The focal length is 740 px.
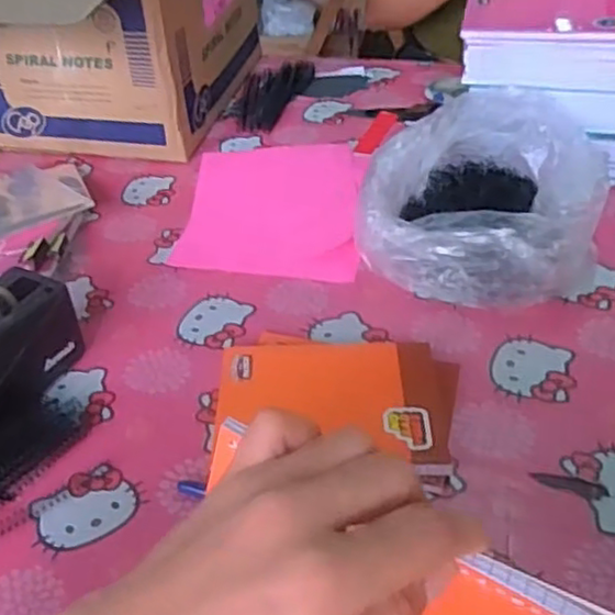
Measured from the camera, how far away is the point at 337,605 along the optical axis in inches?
8.78

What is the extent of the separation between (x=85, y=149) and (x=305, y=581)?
1025 mm

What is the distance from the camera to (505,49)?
36.43 inches

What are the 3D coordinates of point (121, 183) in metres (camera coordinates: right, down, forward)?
(-0.268, -0.178, 1.045)

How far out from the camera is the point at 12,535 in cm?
59.2

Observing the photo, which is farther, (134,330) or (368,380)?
(134,330)

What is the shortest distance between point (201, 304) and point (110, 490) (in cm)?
25.4

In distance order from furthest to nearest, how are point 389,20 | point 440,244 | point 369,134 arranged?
point 389,20 > point 369,134 > point 440,244

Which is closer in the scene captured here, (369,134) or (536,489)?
(536,489)

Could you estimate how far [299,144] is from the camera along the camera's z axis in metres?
1.116

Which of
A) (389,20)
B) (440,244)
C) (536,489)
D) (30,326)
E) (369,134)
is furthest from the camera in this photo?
(389,20)

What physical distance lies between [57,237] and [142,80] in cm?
27.5

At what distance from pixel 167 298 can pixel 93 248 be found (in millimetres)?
160

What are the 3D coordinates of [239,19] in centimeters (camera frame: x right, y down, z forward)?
(-11.4, -48.8, 123.4)

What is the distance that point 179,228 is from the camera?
94.1 centimetres

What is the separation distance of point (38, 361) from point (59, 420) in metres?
0.060

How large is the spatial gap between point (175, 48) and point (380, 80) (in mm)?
418

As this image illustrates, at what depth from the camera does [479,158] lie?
0.899 meters

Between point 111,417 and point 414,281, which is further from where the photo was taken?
point 414,281

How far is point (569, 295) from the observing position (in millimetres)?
796

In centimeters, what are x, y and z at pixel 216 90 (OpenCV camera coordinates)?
(-14.8, -35.4, 119.3)

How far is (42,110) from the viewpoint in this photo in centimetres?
109.7

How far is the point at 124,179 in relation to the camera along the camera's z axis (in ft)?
3.461
